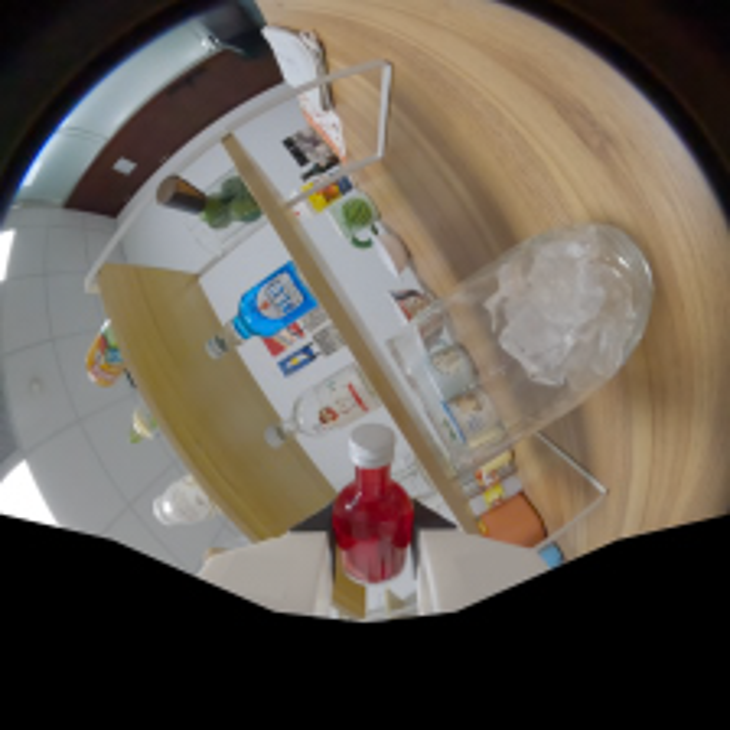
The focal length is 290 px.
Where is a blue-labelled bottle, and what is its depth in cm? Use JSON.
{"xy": [278, 301], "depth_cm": 18.0}
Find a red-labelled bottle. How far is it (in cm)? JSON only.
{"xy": [334, 399], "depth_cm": 19.5}
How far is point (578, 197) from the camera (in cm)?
9.8
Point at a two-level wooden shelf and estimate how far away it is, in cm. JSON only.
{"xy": [317, 278], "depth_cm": 16.3}
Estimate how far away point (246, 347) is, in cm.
203.3
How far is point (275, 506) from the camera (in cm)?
25.6
